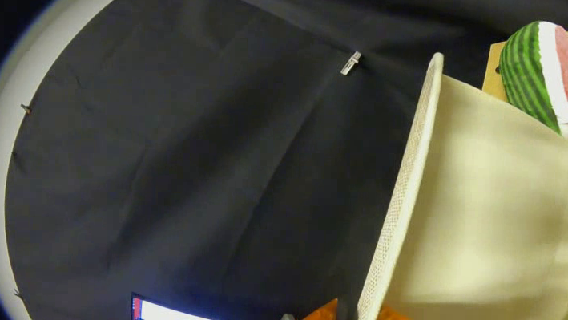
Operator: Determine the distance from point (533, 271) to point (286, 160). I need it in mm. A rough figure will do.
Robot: Around 776 millimetres.
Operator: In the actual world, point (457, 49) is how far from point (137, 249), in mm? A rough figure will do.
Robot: Around 1337 millimetres.
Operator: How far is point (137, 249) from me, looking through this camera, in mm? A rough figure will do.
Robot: Around 791 millimetres.
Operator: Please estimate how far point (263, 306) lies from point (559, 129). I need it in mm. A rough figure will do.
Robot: Around 1029 millimetres.
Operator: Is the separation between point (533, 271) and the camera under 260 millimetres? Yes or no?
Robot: Yes.
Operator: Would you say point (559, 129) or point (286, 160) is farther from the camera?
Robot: Point (286, 160).
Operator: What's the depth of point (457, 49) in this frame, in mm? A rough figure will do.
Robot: Around 667 millimetres.
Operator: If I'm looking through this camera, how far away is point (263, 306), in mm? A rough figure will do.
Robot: Around 819 millimetres.
